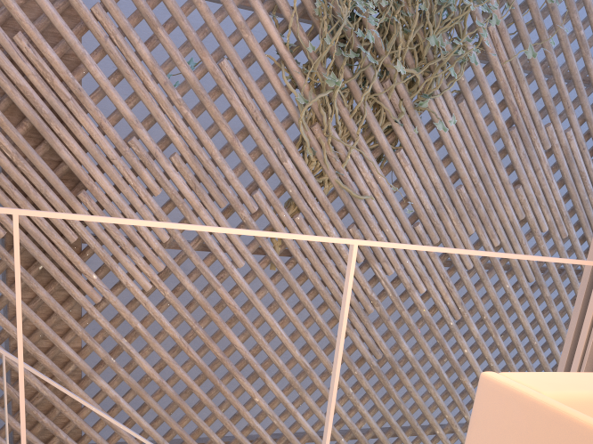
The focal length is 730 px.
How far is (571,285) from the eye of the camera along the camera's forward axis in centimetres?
368

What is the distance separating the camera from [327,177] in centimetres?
296

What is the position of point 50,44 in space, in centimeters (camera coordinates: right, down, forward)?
(-75, -50, 256)

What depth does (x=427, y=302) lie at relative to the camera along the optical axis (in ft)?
15.7

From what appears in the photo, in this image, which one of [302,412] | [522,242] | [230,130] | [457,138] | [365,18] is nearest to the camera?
[230,130]

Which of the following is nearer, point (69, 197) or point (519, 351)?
point (69, 197)

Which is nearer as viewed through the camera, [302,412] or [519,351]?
[519,351]

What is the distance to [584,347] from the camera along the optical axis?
158 cm

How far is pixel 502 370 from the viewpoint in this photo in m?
3.57

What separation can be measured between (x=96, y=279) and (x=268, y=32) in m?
0.99

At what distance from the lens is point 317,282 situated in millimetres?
2965

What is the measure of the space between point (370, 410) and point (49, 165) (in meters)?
1.63

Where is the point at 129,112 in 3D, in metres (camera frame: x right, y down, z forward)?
(-0.53, -0.32, 2.59)

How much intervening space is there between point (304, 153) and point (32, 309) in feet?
3.73

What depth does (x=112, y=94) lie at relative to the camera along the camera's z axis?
2566 millimetres

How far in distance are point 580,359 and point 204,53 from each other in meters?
1.63

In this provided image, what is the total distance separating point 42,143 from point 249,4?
0.85 m

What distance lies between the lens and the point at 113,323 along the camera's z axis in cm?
267

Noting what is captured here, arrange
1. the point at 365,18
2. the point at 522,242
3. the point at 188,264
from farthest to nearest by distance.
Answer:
the point at 188,264 > the point at 522,242 > the point at 365,18

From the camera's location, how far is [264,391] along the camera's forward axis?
2974 mm

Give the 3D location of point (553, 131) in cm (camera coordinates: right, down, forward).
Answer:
(107, -34, 340)

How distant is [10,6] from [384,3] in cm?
121

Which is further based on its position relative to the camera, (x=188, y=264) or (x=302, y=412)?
(x=302, y=412)
